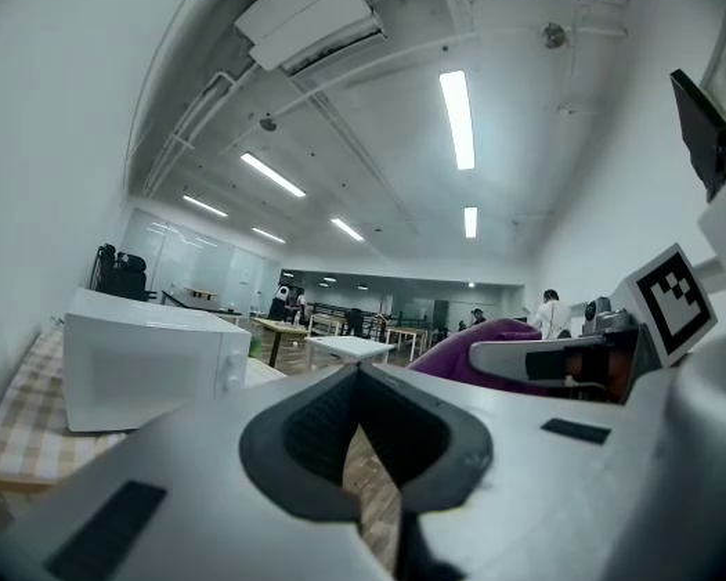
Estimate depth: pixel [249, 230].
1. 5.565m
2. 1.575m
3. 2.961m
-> 1
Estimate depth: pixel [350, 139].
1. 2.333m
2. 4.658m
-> 1
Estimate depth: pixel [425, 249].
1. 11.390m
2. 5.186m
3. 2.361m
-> 2
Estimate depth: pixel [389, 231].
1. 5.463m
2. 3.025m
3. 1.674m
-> 1
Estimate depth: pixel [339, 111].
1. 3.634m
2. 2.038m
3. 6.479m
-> 2
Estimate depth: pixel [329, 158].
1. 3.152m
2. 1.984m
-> 1
